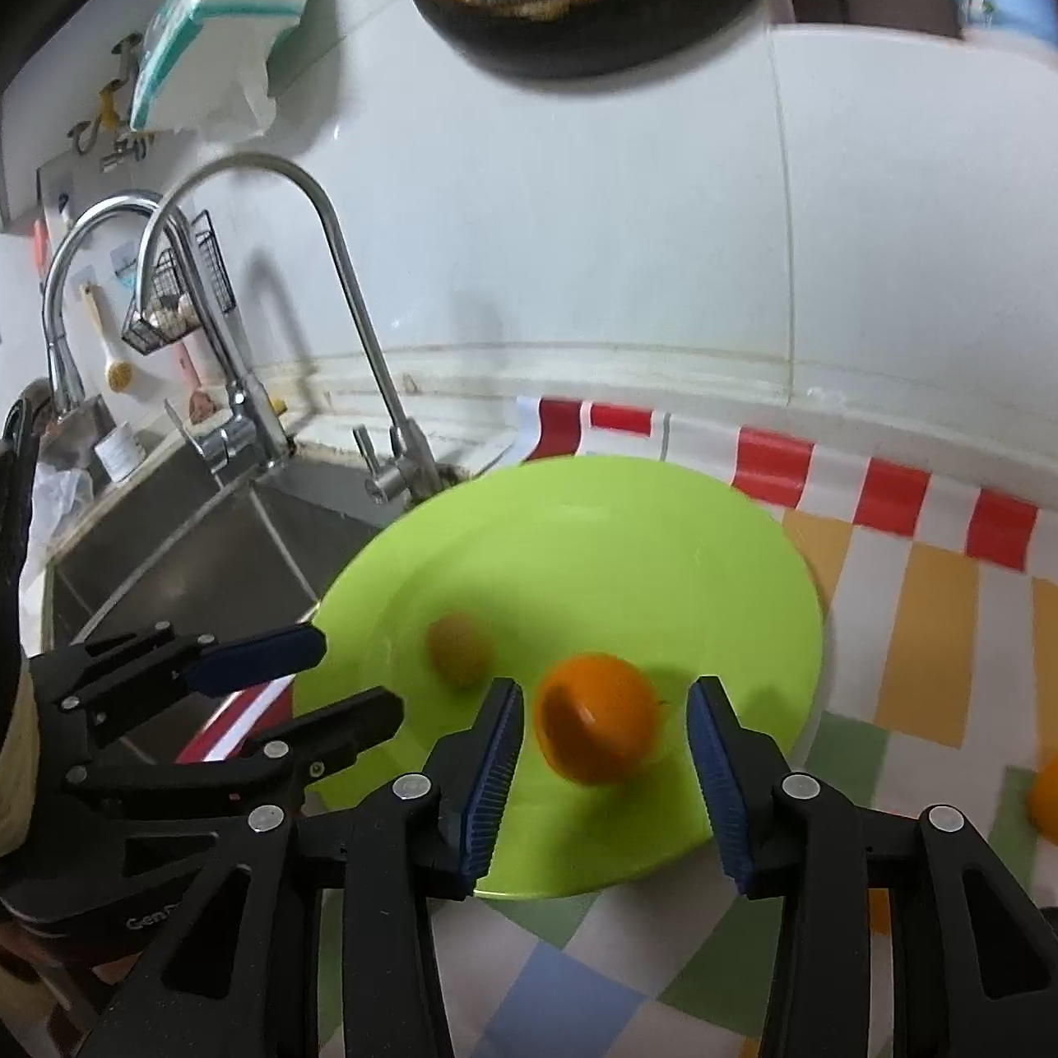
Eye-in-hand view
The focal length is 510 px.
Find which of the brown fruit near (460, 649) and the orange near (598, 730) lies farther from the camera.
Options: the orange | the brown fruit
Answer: the brown fruit
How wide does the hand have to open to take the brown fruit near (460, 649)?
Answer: 2.8 cm.
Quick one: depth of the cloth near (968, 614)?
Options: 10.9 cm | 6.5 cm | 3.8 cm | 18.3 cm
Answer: 18.3 cm
